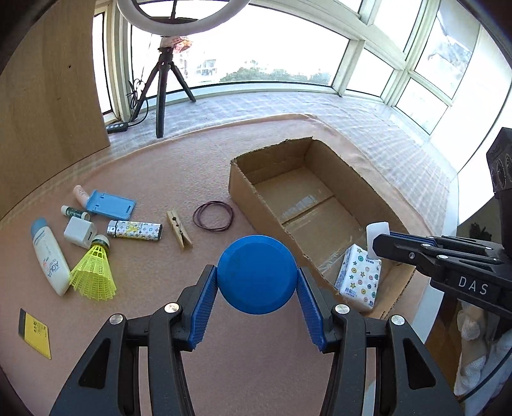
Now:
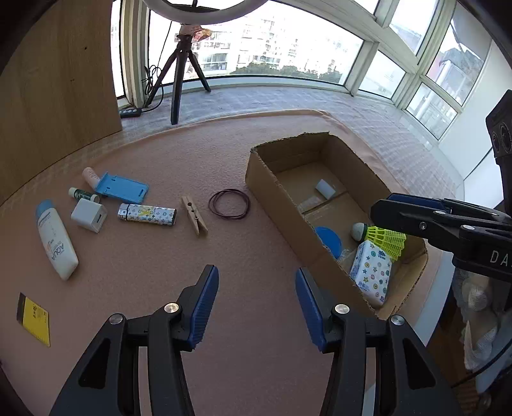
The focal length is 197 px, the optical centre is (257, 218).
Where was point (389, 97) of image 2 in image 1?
[378, 94]
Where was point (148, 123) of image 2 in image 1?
[134, 137]
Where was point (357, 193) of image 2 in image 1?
[344, 197]
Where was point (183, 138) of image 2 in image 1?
[168, 151]
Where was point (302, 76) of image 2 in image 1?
[288, 80]
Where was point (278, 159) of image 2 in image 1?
[261, 168]
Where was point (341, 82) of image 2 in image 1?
[328, 82]
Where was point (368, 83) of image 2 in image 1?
[355, 82]
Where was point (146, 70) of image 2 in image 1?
[130, 84]
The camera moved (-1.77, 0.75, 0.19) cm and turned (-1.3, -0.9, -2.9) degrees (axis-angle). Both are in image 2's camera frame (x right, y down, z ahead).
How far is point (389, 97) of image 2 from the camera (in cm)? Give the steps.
Same point in image 1: (378, 94)
Lens distortion: too large to triangulate
Depth by eye ≈ 100.6 cm
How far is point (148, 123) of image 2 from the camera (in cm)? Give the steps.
Same point in image 1: (134, 137)
Lens distortion: too large to triangulate
Depth by eye ≈ 33.3 cm
